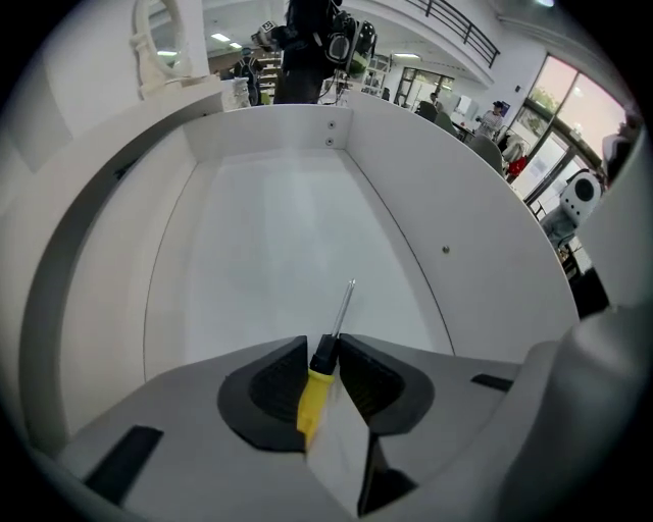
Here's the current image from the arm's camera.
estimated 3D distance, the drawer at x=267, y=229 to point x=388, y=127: 186 millimeters
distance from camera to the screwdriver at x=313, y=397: 95 millimeters
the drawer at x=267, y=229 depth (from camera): 145 millimeters
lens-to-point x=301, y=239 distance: 144 millimeters
